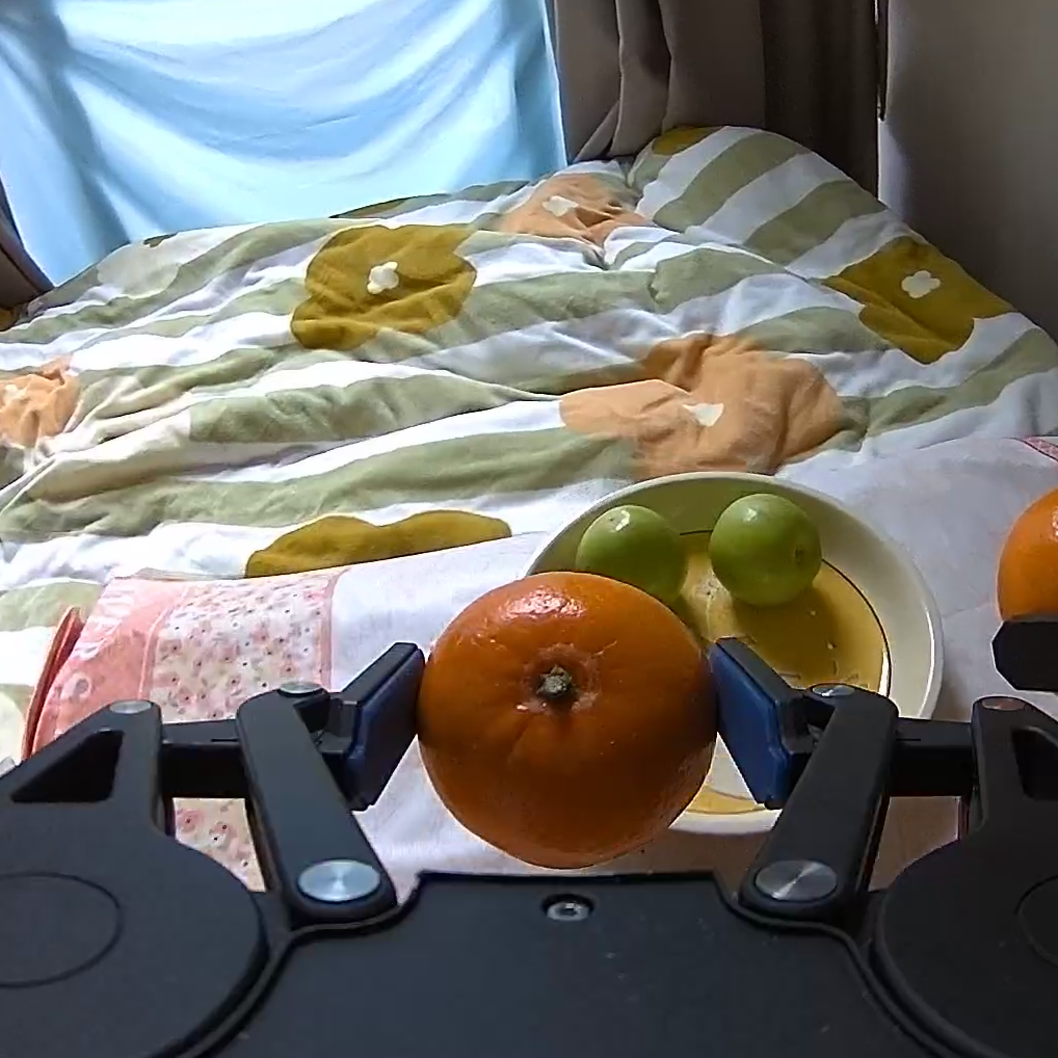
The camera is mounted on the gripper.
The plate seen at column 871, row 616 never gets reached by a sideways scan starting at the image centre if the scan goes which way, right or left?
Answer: Left.
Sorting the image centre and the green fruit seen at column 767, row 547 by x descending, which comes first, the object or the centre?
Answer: The object.
